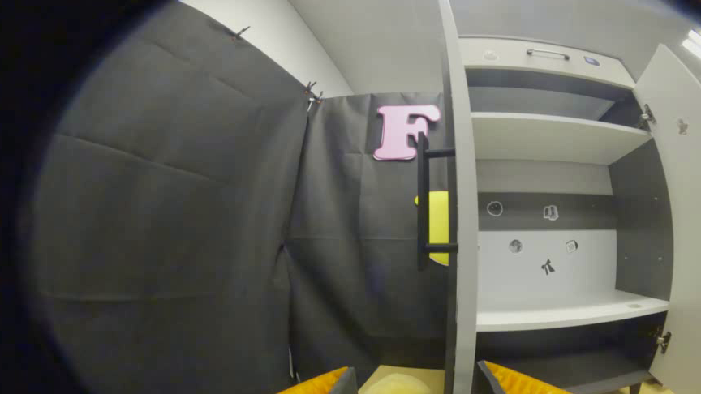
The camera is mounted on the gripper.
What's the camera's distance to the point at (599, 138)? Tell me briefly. The range from the camera to the point at (599, 138) is 39 cm.
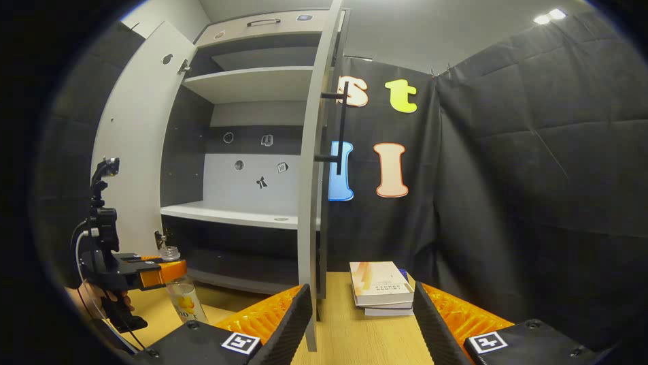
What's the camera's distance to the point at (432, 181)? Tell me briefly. The range from the camera to the point at (432, 181) is 110 cm.
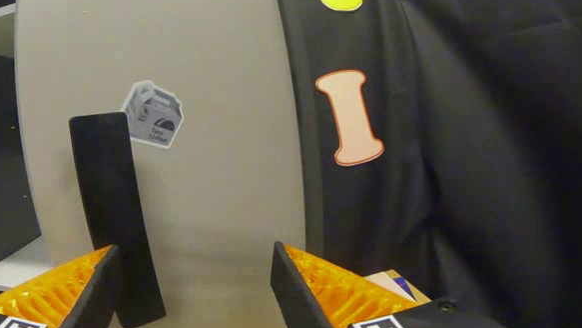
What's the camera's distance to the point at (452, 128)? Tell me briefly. The range from the camera to the point at (452, 128) is 92 cm.
